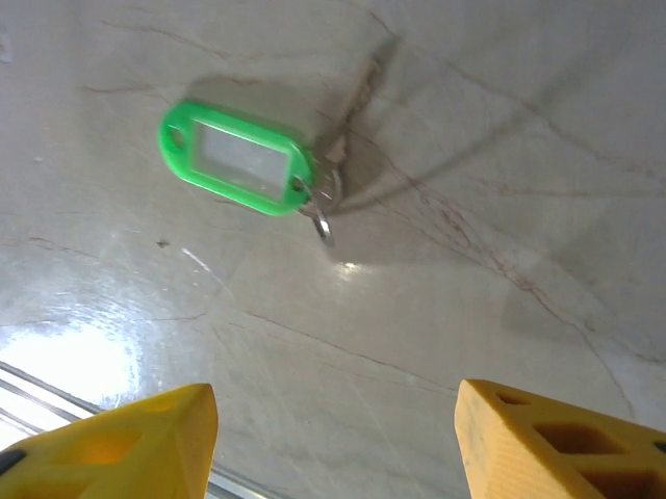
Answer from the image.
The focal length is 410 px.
- closer to viewer the point at <375, 429> vs the point at <405, 64>: point at <405, 64>
- sensor-to-table located at <500, 208> distance (inches): 3.7
- distance from the point at <405, 64> to the point at <261, 437> (inches): 5.7
- the point at <261, 437> z distance from camera (inches): 6.5
